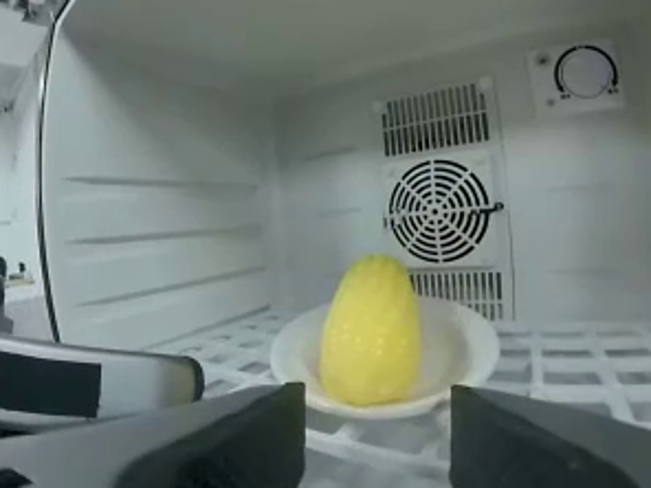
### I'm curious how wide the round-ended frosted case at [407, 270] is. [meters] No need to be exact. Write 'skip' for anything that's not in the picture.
skip

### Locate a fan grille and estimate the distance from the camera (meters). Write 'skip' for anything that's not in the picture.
[440, 203], 0.25 m

